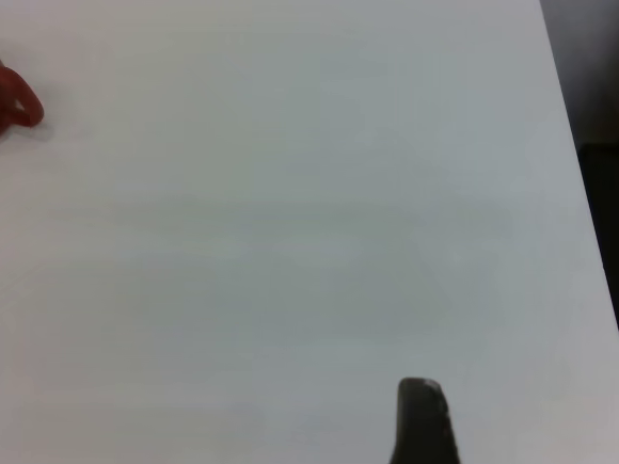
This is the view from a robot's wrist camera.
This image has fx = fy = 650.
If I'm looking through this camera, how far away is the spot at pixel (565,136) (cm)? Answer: Maybe 58.3 centimeters.
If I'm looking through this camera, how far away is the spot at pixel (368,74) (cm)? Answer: Maybe 61.9 centimeters.
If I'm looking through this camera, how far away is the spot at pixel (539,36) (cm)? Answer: Maybe 64.4 centimeters.
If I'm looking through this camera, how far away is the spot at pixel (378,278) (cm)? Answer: Maybe 51.1 centimeters.
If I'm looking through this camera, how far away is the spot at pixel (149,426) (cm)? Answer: Maybe 45.4 centimeters.
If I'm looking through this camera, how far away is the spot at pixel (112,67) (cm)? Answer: Maybe 62.0 centimeters.
